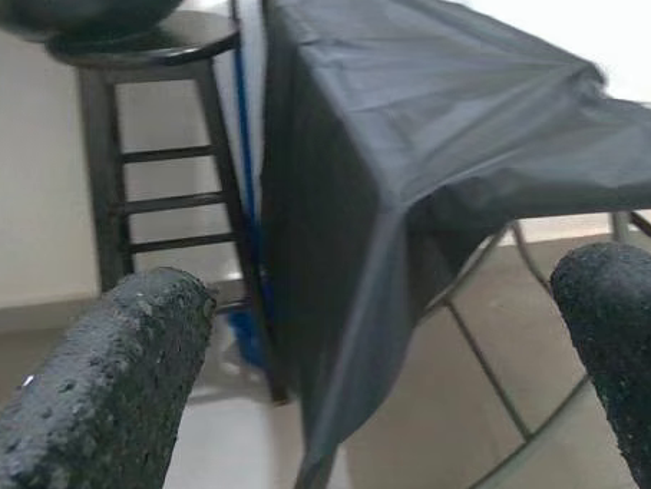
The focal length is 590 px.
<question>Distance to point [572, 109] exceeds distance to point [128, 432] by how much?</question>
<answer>36.7 centimetres</answer>
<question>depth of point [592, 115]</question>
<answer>42.7 centimetres</answer>
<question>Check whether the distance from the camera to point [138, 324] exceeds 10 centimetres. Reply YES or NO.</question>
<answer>NO</answer>
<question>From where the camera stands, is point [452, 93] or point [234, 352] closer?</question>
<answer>point [452, 93]</answer>
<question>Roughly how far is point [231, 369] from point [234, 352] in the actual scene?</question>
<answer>4.8 centimetres</answer>
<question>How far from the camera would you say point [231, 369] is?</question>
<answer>114.3 centimetres</answer>
